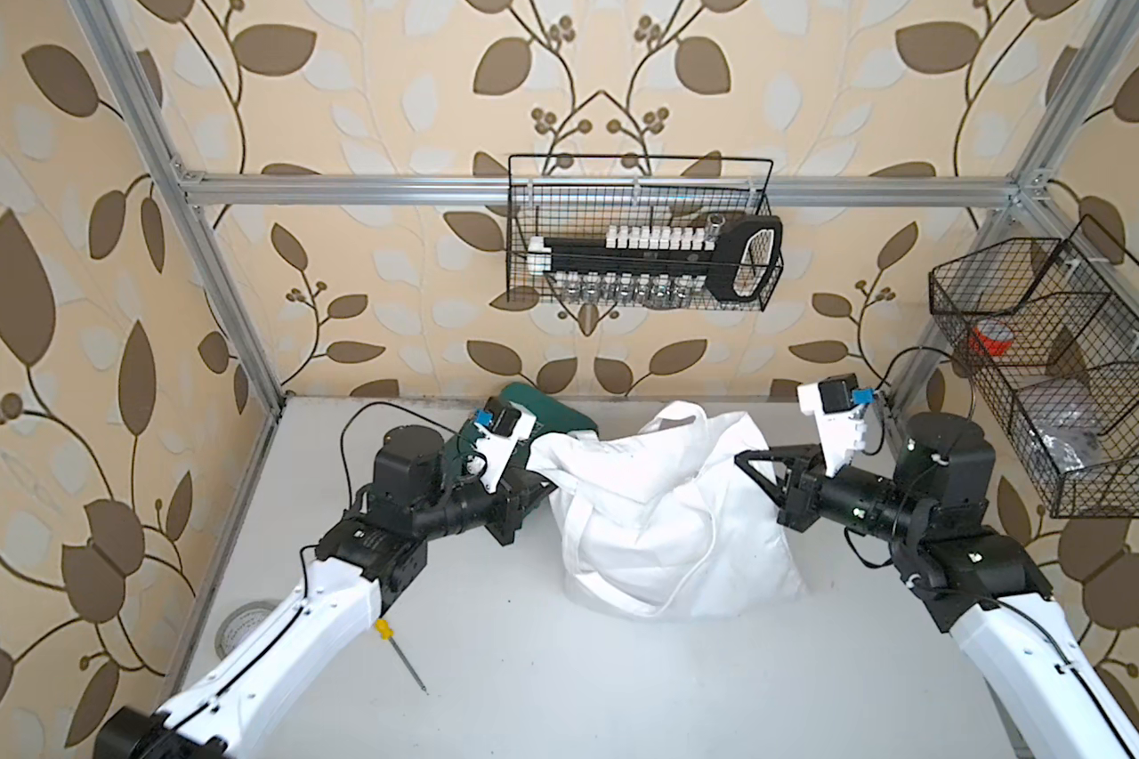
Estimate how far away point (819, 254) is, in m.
1.029
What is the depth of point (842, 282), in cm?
107.1
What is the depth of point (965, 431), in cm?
54.0
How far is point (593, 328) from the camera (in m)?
1.147
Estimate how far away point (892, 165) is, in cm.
92.5
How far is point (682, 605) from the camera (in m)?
0.928
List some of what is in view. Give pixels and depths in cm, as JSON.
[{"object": "black socket bit set", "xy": [739, 259], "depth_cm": 85.2}, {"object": "red small item in basket", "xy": [994, 336], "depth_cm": 89.1}]
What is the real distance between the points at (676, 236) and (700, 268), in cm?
5.8
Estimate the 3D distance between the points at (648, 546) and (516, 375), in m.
0.564
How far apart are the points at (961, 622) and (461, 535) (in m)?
0.449
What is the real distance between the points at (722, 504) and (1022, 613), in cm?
30.1
